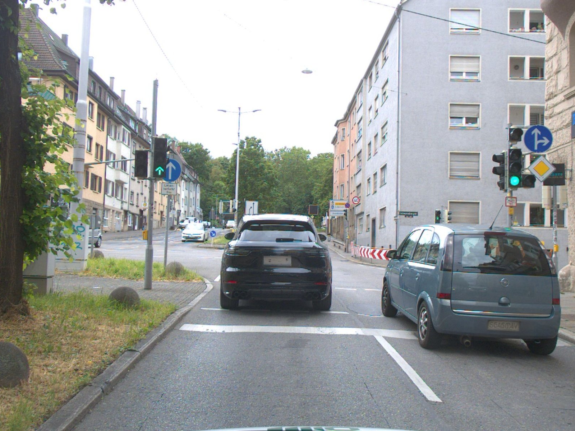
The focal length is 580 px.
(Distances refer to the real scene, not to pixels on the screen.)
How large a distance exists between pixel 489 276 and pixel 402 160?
27068 mm

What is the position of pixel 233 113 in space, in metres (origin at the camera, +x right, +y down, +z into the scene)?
(-4.10, -7.38, 43.89)

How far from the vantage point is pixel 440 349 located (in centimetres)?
724

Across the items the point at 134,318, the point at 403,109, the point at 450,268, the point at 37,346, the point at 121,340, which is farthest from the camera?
the point at 403,109

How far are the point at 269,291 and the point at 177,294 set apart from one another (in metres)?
3.15

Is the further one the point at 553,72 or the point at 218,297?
the point at 553,72

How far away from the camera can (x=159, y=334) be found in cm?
722

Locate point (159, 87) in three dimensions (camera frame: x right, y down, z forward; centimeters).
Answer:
(-278, -266, 1261)

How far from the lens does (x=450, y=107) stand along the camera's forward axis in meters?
33.6

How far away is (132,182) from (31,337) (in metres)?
66.6

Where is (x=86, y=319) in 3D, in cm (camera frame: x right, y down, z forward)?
(-256, 126, 737)

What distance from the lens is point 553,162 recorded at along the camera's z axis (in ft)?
40.6

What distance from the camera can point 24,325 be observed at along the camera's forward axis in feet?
21.7

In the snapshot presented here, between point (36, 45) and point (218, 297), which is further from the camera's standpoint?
point (218, 297)

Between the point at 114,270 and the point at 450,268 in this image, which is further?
the point at 114,270

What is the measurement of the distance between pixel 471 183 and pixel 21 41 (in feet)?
97.6

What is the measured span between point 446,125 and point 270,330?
90.3 ft

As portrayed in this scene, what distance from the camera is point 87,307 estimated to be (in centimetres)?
805

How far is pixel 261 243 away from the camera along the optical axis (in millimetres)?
9367

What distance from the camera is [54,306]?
7569mm

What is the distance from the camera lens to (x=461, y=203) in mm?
33299

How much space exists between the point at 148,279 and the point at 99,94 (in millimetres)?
49091

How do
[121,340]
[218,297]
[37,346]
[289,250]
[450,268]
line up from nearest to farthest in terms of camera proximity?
[37,346] < [121,340] < [450,268] < [289,250] < [218,297]
